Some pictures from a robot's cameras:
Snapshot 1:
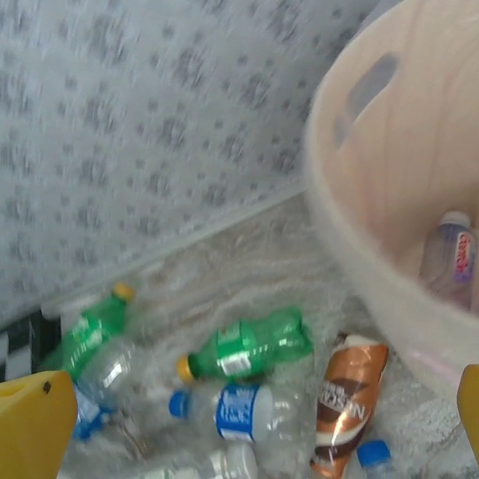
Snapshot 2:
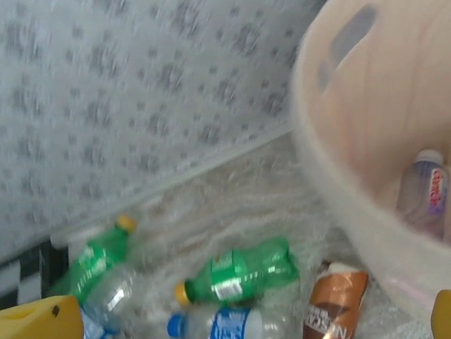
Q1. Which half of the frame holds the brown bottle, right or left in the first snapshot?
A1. Right

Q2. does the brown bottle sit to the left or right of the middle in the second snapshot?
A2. Right

